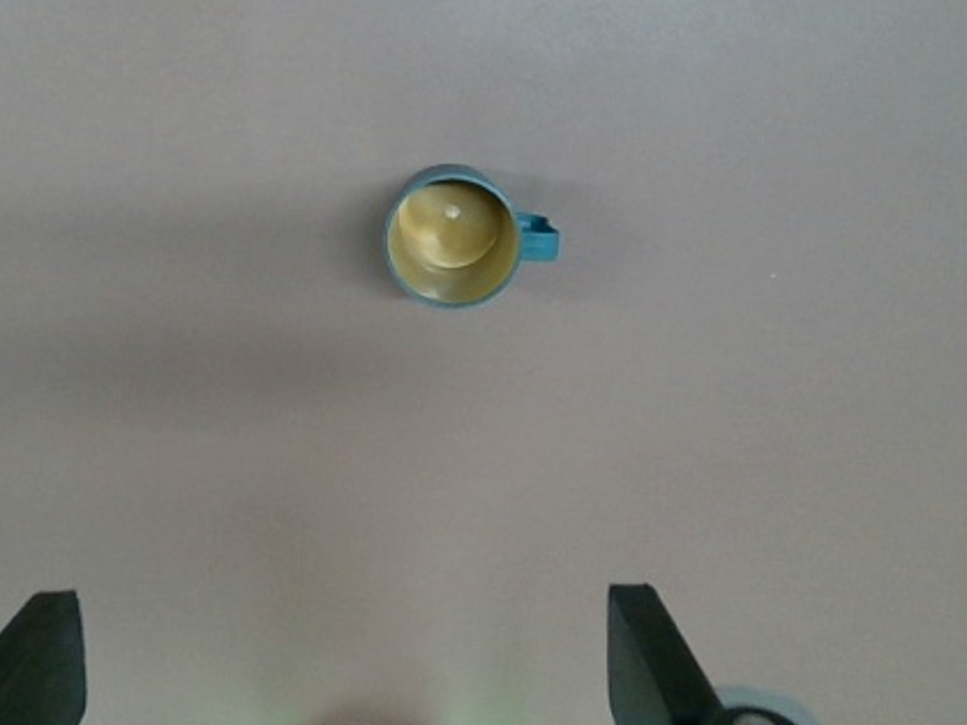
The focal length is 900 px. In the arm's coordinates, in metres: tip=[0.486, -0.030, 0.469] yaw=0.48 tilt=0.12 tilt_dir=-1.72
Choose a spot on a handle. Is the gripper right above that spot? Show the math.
Handle: at (541, 238)
Where the gripper would land: (429, 223)
Offset right in the picture ≈ 0.074 m
Offset up in the picture ≈ -0.005 m
Picture right, in the arm's axes = (cos(yaw), sin(yaw)) = (cos(0.48), sin(0.48)) = (0.887, 0.462)
Picture up, in the arm's axes = (-sin(yaw), cos(yaw)) = (-0.462, 0.887)
Move = offset right · picture right + offset up · picture up = 0.074 · (0.887, 0.462) + (-0.005) · (-0.462, 0.887) = (0.068, 0.030) m
New position = tip + move = (0.486, -0.030) + (0.068, 0.030) = (0.554, 0.000) m
Length of the move = √(0.068² + 0.030²) = 0.074 m
Lined up (within 0.02 m)? 0.074 ≥ 0.02, so no
